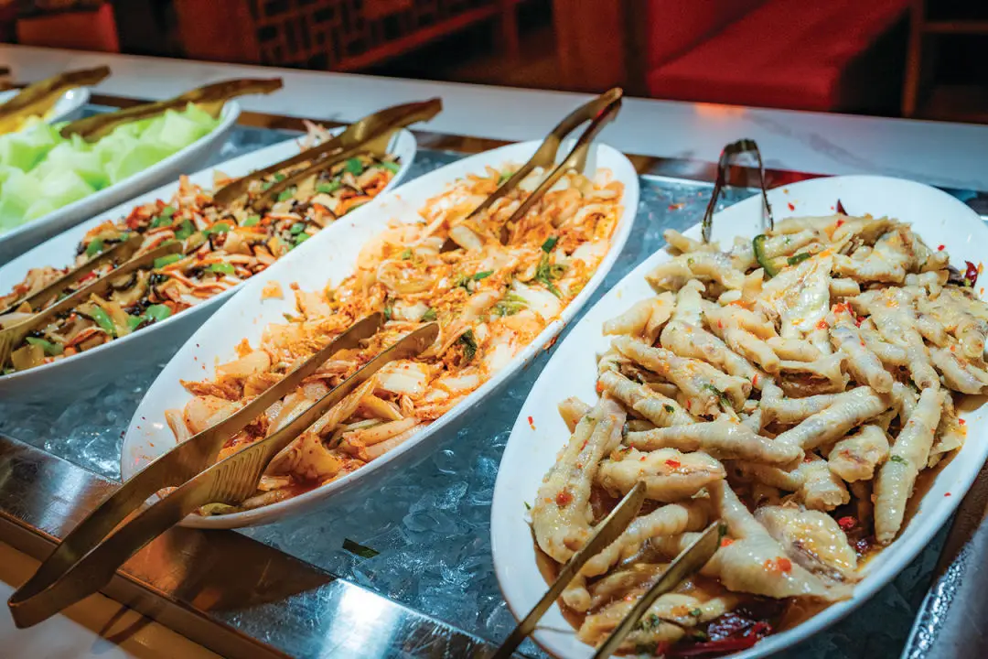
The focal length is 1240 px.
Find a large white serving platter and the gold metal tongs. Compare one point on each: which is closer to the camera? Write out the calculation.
Large white serving platter: pixel (314, 275), depth ~ 83.4 cm
Gold metal tongs: pixel (190, 482), depth ~ 59.7 cm
Depths: 59.7 < 83.4
Answer: gold metal tongs
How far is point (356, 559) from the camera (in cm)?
64.2
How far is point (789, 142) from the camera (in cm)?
87.0
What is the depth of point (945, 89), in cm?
85.9
